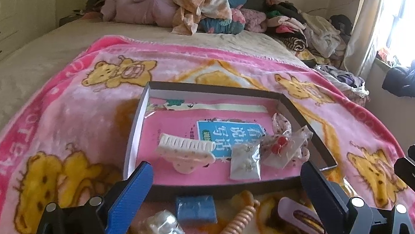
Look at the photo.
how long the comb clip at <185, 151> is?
0.072 m.

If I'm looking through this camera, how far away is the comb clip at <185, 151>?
0.213 m.

